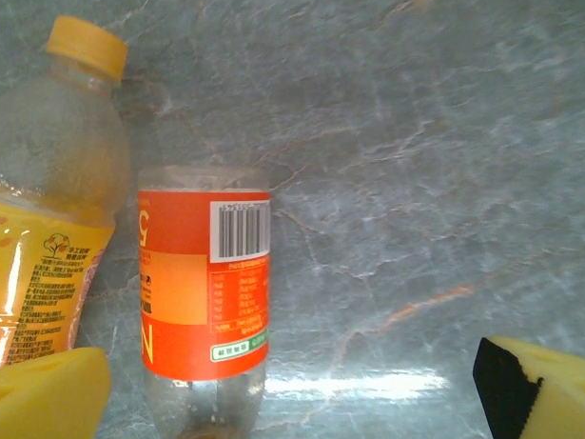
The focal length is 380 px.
the spot at pixel [66, 340] z distance from camera - 167 millimeters.
the spot at pixel [375, 14] z-depth - 207 millimeters.
further back: the spot at pixel [61, 245] or the spot at pixel [241, 49] - The spot at pixel [241, 49].
the spot at pixel [315, 195] camera range - 207 millimeters.
est. distance the spot at pixel [241, 49] to the spot at pixel [282, 18] - 29 millimeters.
estimated 3D distance, the spot at pixel [315, 195] to the spot at pixel [66, 340] - 140 millimeters.
distance the spot at pixel [171, 115] to the spot at pixel [61, 245] - 89 millimeters.
